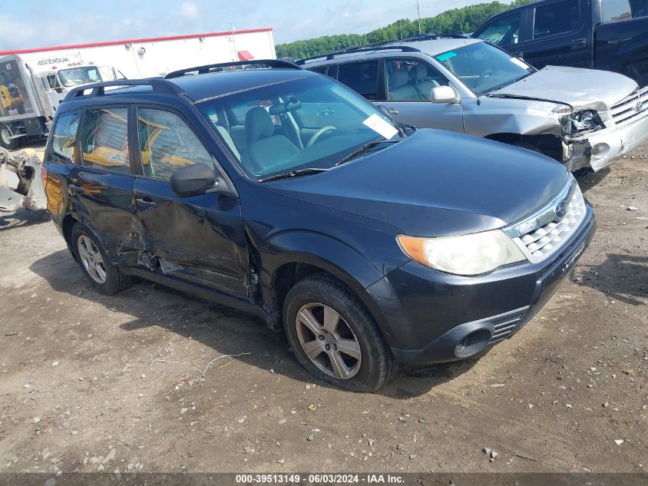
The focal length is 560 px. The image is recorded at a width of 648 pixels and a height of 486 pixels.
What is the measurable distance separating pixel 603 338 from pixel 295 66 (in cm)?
316

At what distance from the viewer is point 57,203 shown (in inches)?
216

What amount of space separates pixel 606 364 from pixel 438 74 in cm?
418

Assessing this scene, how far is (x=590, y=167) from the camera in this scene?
5.62m

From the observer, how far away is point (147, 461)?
3.10 m

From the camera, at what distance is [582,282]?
4240 millimetres

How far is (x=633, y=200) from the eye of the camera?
5.75 m

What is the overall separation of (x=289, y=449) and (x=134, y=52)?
2580 cm

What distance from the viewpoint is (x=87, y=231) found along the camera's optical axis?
17.0 ft

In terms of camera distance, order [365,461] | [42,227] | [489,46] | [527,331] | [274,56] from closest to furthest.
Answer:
[365,461], [527,331], [489,46], [42,227], [274,56]

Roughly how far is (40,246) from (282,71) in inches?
198

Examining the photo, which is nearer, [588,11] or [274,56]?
[588,11]

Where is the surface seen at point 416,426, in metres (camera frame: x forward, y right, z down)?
(3.03, 0.50, 1.00)

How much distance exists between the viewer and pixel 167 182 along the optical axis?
403 cm

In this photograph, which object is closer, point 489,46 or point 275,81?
point 275,81

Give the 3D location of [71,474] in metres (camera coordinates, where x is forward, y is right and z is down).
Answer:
(3.12, -1.42, 1.29)

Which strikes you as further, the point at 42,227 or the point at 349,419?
the point at 42,227

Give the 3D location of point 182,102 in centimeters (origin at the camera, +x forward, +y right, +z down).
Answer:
(385, -98, -97)

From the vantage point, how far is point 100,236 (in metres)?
5.02

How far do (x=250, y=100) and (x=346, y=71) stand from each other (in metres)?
3.67

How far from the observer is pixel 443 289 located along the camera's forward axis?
9.12 feet

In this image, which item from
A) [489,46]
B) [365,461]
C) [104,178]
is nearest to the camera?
[365,461]

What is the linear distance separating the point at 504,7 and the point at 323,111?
81.7 ft
